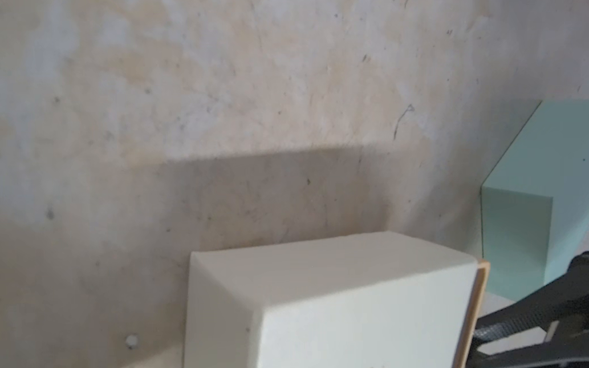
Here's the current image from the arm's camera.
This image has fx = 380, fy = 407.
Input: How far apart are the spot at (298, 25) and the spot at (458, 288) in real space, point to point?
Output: Measured in 3D, the distance from the spot at (298, 25) to the spot at (458, 288) is 8.9 centimeters.
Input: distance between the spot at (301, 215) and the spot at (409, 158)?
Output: Taking depth into account, the spot at (301, 215) and the spot at (409, 158) are 6.9 centimeters apart.
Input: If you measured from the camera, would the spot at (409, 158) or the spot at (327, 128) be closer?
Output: Of the spot at (409, 158) and the spot at (327, 128), the shallower in depth is the spot at (327, 128).
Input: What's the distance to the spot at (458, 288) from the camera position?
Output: The camera sees the spot at (458, 288) at a depth of 12.7 centimeters.
